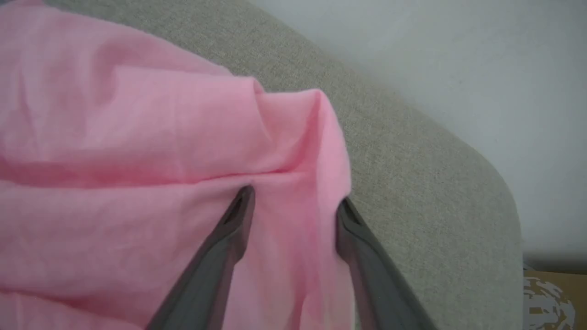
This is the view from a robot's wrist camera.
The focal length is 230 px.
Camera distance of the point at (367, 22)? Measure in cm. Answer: 24.6 cm
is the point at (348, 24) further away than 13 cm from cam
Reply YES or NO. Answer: YES
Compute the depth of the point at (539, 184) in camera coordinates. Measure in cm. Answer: 34.8 cm
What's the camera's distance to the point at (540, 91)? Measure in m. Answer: 0.233 m
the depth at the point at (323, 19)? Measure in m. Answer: 0.263 m
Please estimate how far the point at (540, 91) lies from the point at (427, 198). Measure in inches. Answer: 7.7 in
